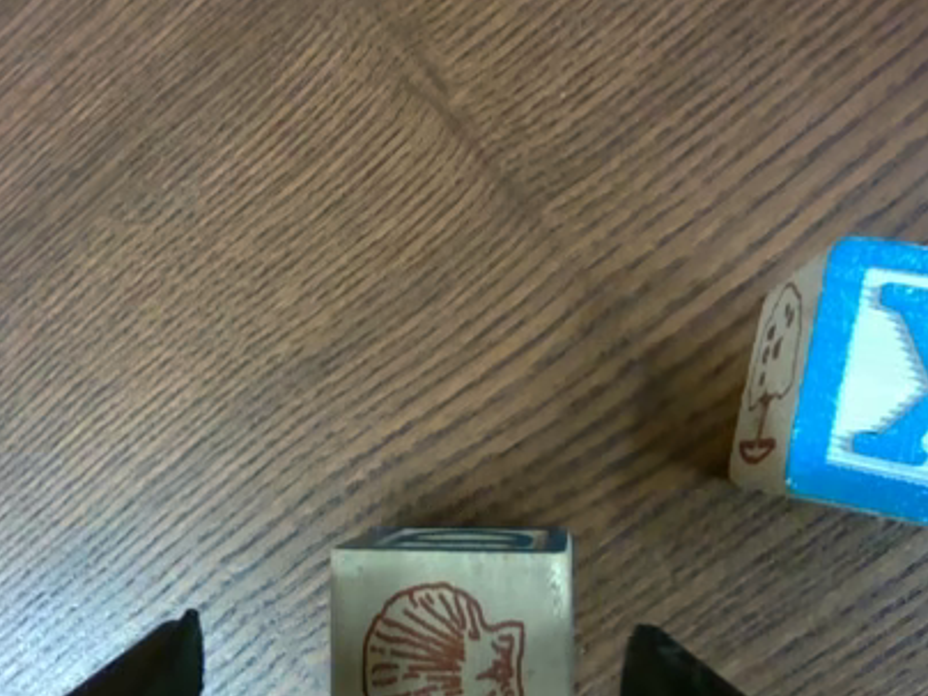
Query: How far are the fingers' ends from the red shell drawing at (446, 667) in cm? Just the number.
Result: 0.8
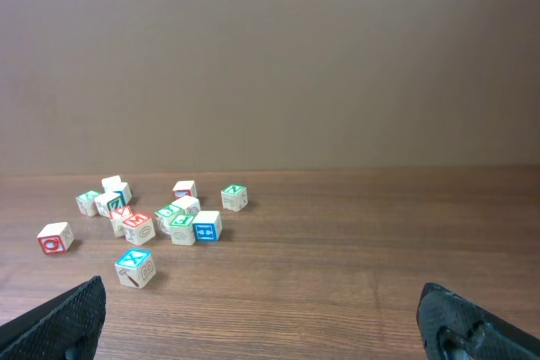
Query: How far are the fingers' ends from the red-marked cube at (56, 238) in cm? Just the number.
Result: 43.7
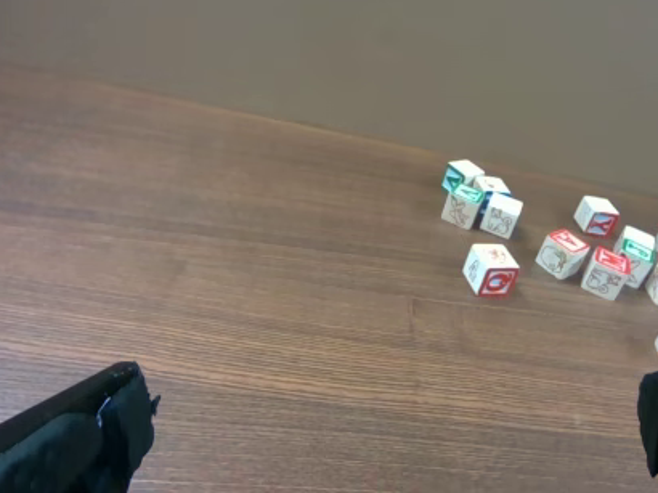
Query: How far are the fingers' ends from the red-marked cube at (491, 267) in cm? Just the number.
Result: 32.0
